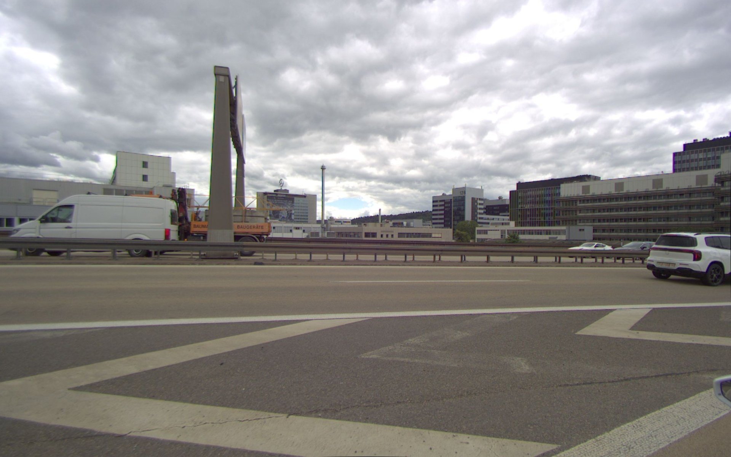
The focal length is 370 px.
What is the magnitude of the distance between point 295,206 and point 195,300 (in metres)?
16.3

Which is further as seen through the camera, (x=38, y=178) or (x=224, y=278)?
(x=38, y=178)

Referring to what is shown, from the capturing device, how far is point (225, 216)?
14424mm

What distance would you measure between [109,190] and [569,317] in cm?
7584

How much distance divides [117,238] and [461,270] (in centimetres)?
1379

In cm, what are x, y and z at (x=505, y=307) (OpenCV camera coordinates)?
(264, 141, 724)

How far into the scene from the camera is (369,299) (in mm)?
7510

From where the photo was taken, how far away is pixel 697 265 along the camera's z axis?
12106 millimetres

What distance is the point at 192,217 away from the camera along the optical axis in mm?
16378

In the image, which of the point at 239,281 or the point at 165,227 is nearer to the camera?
the point at 239,281

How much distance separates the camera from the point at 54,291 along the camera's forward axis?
7.27 m

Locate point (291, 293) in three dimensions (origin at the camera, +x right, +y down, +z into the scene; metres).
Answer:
(-1.62, 1.26, 7.93)

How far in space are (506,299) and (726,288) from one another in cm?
801

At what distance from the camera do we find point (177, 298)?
7.11 metres

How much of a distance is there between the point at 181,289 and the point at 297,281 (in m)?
2.68

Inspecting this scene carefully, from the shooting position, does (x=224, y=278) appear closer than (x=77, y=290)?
No

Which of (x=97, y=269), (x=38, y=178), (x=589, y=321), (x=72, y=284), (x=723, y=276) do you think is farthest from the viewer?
(x=38, y=178)

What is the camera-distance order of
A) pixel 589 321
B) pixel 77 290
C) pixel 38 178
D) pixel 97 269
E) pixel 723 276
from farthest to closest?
1. pixel 38 178
2. pixel 723 276
3. pixel 97 269
4. pixel 77 290
5. pixel 589 321

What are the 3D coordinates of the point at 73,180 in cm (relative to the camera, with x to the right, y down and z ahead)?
(-4842, -807, 6159)

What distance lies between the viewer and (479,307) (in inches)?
282

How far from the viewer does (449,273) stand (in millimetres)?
12158

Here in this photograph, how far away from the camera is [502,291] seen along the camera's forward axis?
9048mm

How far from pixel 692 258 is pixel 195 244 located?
1653cm
